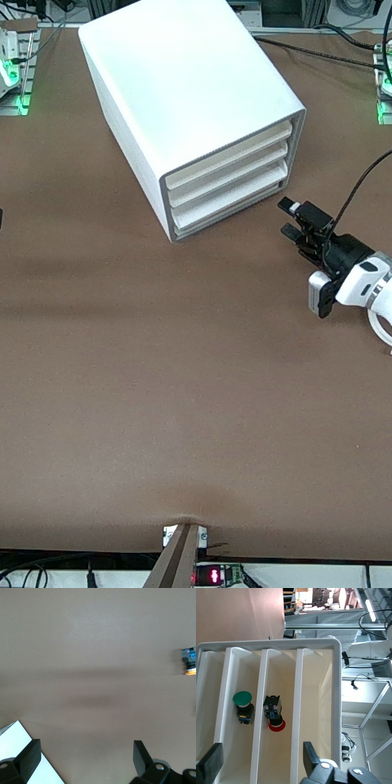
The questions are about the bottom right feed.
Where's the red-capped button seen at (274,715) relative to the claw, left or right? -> right
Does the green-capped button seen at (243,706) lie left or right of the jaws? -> It's left for the green-capped button seen at (243,706).
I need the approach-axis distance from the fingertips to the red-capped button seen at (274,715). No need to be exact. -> 15 cm forward.
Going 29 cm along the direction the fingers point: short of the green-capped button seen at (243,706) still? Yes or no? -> No.
